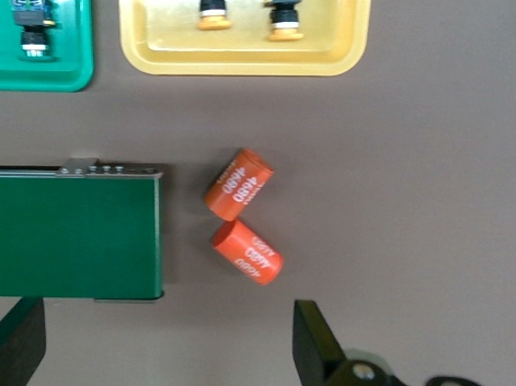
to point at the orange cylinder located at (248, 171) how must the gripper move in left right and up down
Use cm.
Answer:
That's 6.8 cm to the right and 0.4 cm up.
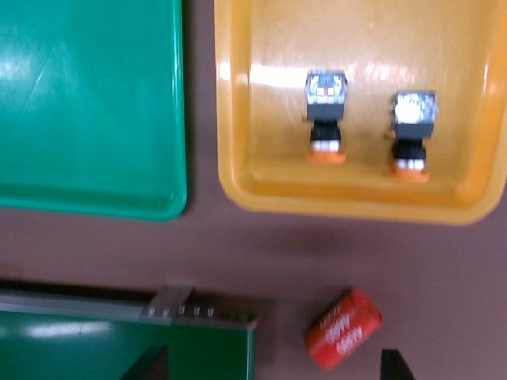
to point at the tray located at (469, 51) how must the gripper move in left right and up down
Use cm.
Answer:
That's 16.2 cm to the right and 19.7 cm up.
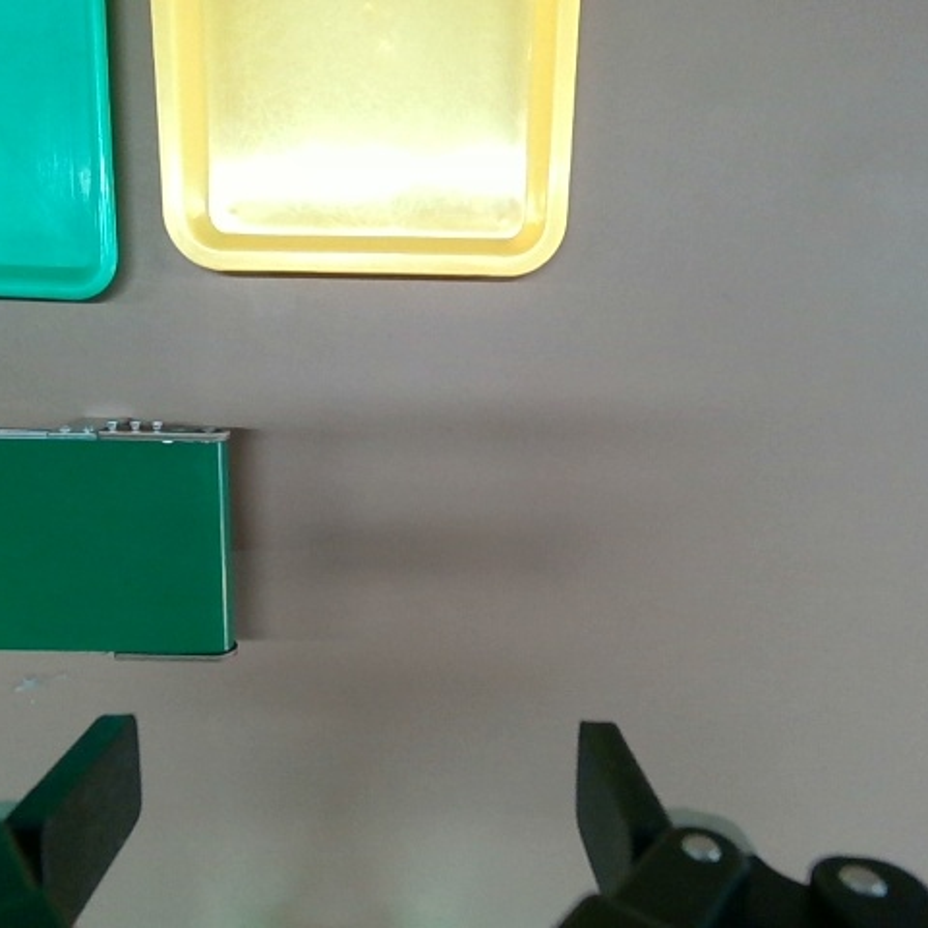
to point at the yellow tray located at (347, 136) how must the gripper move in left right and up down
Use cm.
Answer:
That's 3.1 cm to the left and 24.2 cm up.
